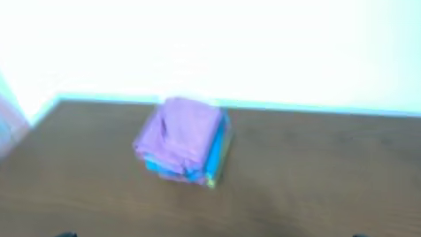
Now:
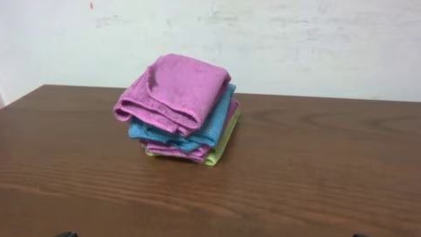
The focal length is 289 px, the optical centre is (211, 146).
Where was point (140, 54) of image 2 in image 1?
[144, 72]
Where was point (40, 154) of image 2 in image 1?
[75, 178]
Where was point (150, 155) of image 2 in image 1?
[164, 179]
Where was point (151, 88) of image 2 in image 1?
[164, 139]
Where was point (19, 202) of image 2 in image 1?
[71, 224]
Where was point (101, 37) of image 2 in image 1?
[108, 58]
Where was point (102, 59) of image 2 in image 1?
[110, 76]
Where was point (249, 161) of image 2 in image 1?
[240, 181]
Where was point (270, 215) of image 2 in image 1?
[254, 229]
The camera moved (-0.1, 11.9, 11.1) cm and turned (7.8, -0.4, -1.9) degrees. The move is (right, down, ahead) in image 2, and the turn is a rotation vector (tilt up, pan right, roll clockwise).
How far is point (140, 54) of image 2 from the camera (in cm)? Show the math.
In image 1: (144, 72)
Lens distortion: small
Without the rotation = (144, 72) rotated by (-7.8, 0.4, 1.9) degrees = (150, 111)
Disparity in y = 111 - 54 = 57 px
Pixels from centre = 111 - 146 = -35 px
Depth = (focal length * move down - pixels from centre * move ahead) / disparity = (289 * 11.9 - (-35) * 11.1) / 57 = (3439.1 - (-388.5)) / 57 = 3827.6 / 57 = 67.2 cm
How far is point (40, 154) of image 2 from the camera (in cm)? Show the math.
In image 1: (75, 178)
Lens distortion: small
Without the rotation = (75, 178) rotated by (-7.8, 0.4, 1.9) degrees = (73, 214)
Disparity in y = 214 - 154 = 60 px
Pixels from centre = 214 - 146 = 68 px
Depth = (focal length * move down - pixels from centre * move ahead) / disparity = (289 * 11.9 - 68 * 11.1) / 60 = (3439.1 - 754.8) / 60 = 2684.3 / 60 = 44.7 cm
